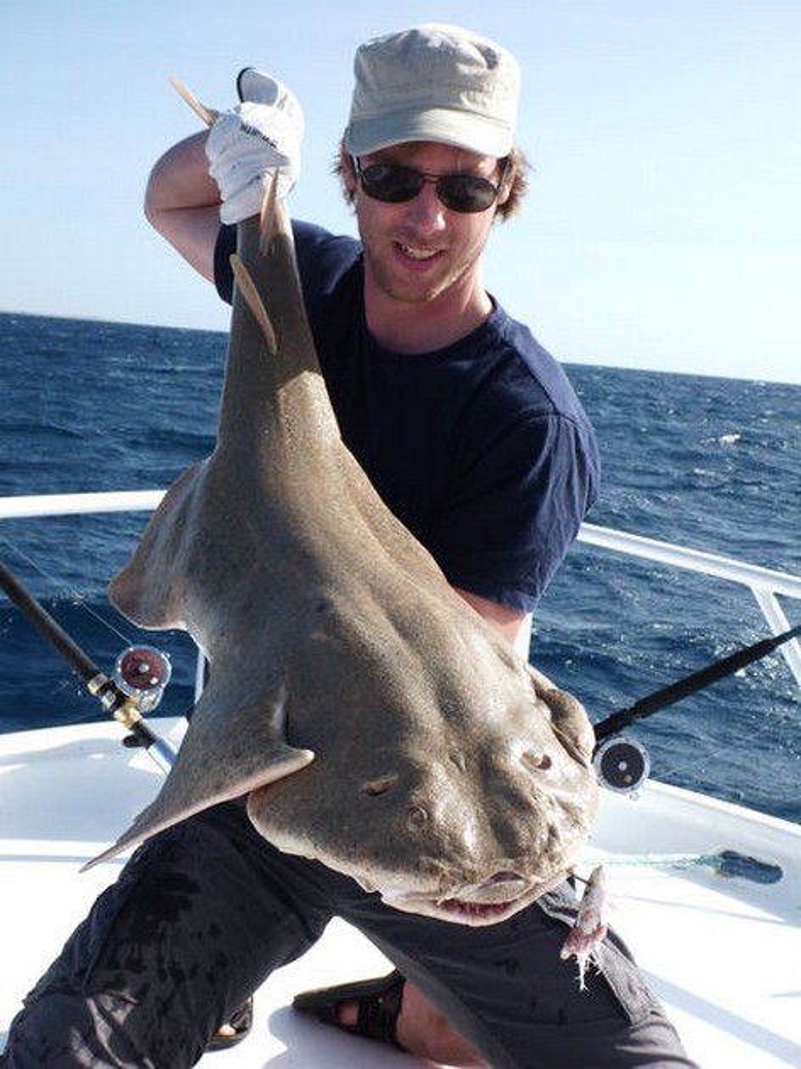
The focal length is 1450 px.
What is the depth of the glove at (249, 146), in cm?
137.0
